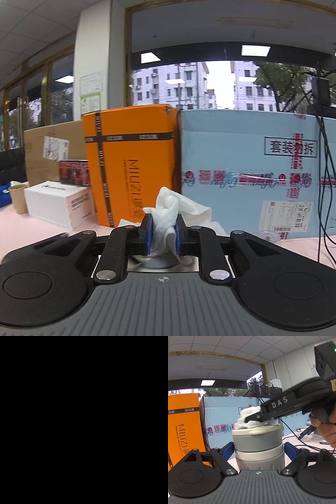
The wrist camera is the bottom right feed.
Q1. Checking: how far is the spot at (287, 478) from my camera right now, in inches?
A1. 2.0 inches

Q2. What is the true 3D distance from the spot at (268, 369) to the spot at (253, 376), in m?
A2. 1.063 metres

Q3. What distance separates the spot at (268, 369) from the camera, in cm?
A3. 290.3 centimetres

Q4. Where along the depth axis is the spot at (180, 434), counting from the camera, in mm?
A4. 268 millimetres

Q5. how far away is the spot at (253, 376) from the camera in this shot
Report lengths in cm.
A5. 384.2 centimetres

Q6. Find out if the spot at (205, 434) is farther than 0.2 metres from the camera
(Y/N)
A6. Y

